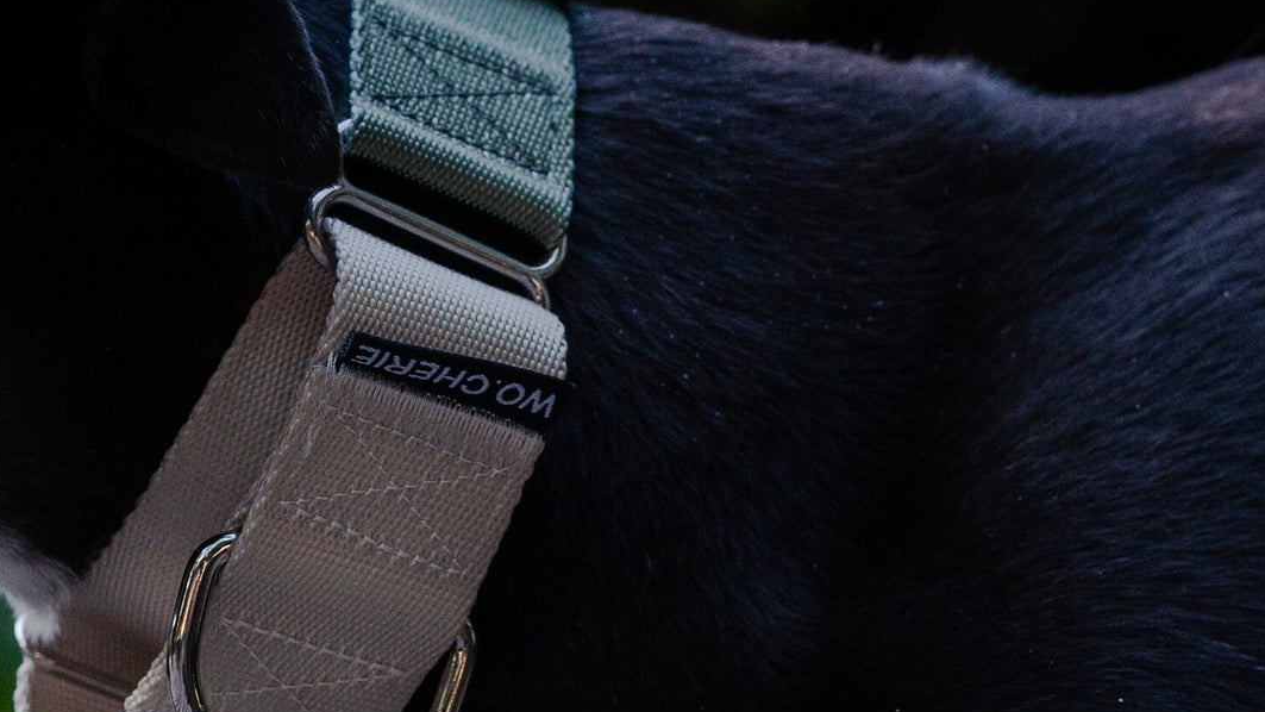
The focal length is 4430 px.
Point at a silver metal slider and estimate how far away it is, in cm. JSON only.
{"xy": [429, 236], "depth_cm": 72.0}
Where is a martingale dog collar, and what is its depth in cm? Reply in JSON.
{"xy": [351, 391], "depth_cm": 71.6}
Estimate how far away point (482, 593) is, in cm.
75.6
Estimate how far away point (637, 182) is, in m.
0.775
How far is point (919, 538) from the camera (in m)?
0.754
